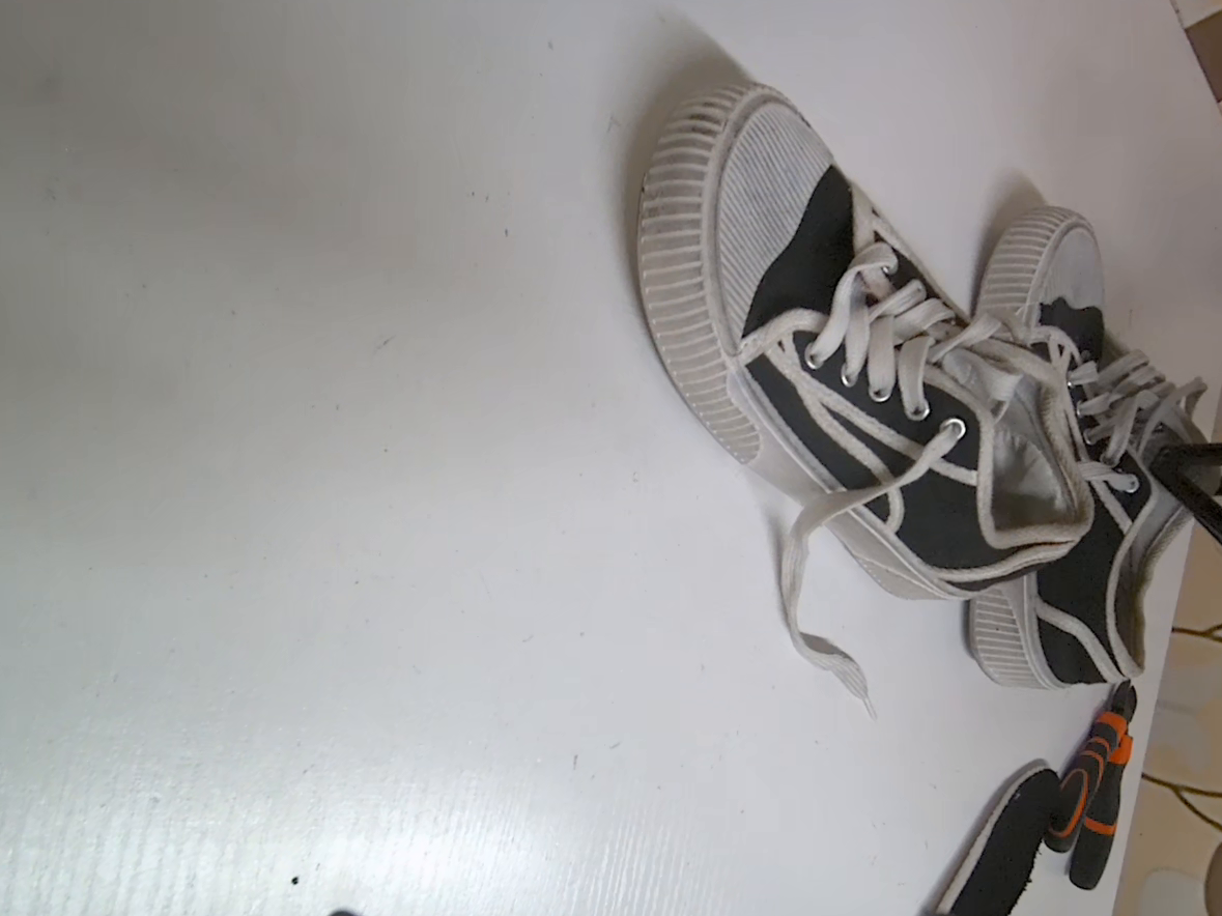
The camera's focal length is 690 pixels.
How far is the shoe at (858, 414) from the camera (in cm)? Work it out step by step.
Physical size ≈ 20.9 cm
Endpoints: (658, 142), (985, 587)
Apparent size = √((985 - 658)² + (587 - 142)²) = 552 px
Distance from the camera = focal length × physical size / apparent size = 690 × 20.9 / 552 = 26.1 cm
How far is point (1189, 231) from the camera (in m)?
0.544
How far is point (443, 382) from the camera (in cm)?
20.9
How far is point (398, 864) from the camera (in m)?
0.220
